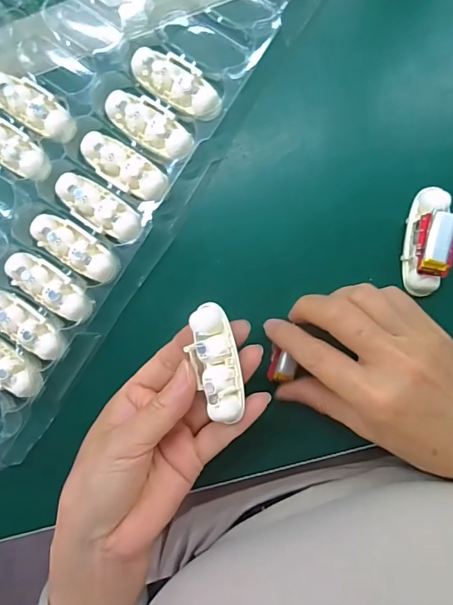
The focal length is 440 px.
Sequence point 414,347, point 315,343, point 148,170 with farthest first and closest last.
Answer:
point 148,170
point 315,343
point 414,347

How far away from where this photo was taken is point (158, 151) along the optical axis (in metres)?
0.281

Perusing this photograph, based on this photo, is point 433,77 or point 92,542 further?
point 433,77

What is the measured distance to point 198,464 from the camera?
24.8 centimetres

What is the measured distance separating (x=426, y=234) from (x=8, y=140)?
266mm

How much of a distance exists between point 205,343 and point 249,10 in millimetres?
219

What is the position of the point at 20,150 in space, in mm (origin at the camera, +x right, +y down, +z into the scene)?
(-133, -98, 279)

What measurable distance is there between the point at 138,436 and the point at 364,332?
129 millimetres

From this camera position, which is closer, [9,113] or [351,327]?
[351,327]

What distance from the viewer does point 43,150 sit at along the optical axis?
0.283 meters

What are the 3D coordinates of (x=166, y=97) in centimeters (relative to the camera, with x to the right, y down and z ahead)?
(-3.8, -13.1, 27.8)

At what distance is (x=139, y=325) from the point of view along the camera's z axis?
303mm

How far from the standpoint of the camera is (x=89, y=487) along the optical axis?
0.225 meters

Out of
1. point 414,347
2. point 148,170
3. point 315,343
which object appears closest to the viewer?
point 414,347

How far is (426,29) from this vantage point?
0.279 metres

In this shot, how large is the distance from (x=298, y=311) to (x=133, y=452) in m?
0.120

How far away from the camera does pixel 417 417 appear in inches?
8.52

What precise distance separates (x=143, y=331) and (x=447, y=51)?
0.884ft

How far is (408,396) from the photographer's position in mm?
216

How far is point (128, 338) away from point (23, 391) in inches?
2.97

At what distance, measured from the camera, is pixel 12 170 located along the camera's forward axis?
0.289m

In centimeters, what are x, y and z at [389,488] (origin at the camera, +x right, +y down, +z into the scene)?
(9.8, 11.1, 26.6)

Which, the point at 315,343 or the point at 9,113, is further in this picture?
the point at 9,113
